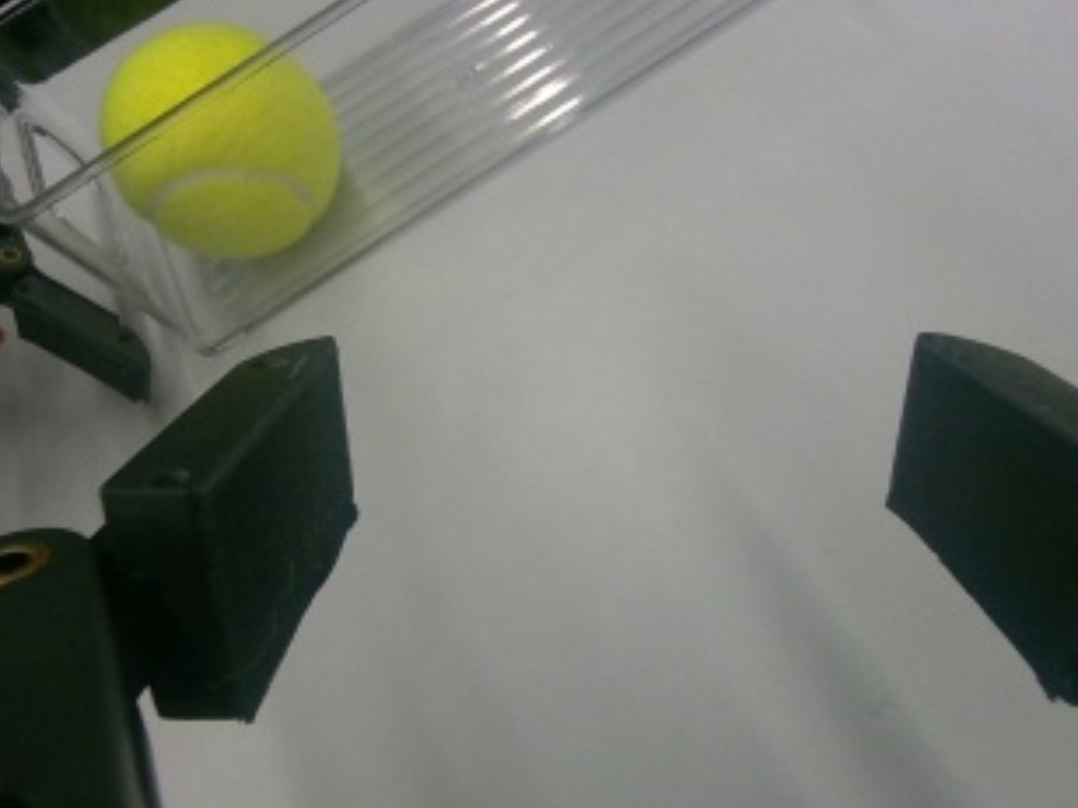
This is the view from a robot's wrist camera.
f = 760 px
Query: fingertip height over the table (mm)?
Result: 74 millimetres
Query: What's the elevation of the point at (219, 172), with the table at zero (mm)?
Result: 48 millimetres
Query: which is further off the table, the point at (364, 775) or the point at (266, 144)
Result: the point at (266, 144)
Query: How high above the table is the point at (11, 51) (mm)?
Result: 67 millimetres
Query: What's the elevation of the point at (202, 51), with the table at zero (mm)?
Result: 67 millimetres
